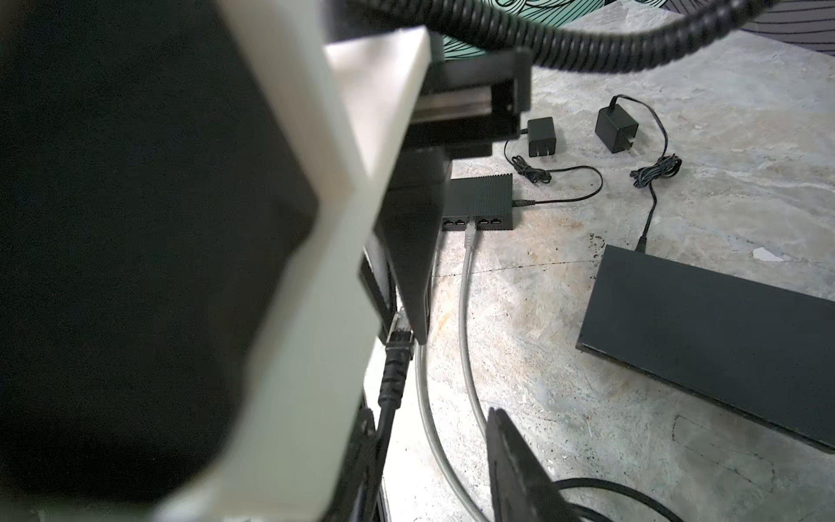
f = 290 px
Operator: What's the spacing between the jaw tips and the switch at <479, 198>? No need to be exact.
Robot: roughly 0.30 metres
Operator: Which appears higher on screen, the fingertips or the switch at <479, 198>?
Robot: the switch at <479, 198>
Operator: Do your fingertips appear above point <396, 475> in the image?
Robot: yes
